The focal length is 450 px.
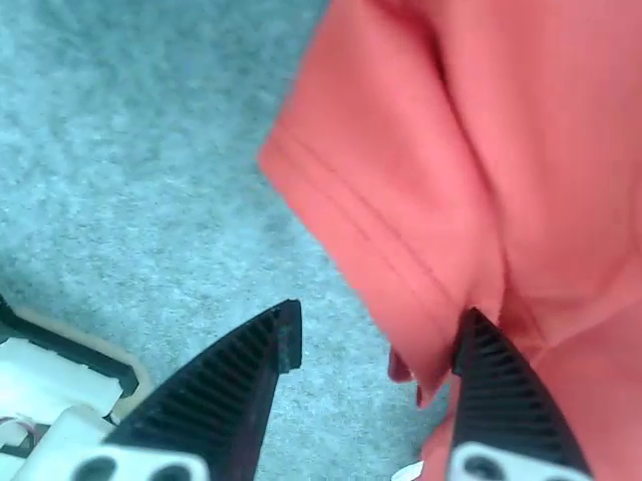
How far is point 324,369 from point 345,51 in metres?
0.129

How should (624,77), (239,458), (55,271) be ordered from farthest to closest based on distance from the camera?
1. (55,271)
2. (624,77)
3. (239,458)

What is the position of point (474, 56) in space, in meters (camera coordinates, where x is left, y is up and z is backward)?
(-0.039, 0.049, -0.121)

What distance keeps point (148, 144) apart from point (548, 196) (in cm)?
12.4

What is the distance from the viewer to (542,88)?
0.124 meters

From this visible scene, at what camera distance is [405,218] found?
0.438 ft

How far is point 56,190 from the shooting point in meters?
0.161

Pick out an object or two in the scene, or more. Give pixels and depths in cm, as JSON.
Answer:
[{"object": "red shirt", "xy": [501, 151], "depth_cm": 12.8}]

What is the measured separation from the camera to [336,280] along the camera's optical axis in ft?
0.550

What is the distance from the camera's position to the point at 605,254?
0.455 feet

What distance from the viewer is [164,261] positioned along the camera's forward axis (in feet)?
0.570

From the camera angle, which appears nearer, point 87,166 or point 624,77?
point 624,77

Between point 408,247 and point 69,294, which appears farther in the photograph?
point 69,294

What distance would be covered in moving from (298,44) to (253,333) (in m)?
0.078

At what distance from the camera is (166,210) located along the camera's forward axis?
161mm

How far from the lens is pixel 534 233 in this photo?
0.137 meters

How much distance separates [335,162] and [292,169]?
1.4 centimetres

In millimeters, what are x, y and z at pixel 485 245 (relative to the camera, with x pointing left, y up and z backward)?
(-47, -1, -137)
